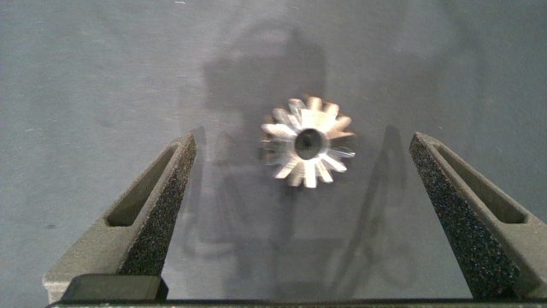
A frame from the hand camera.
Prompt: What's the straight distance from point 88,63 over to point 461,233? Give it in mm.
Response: 171 millimetres

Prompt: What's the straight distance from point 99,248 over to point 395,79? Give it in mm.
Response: 143 millimetres

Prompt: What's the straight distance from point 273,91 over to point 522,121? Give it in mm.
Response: 139 millimetres

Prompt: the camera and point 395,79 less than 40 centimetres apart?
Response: yep

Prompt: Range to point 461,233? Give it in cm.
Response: 8.8 centimetres

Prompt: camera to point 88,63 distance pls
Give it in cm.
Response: 13.3 centimetres

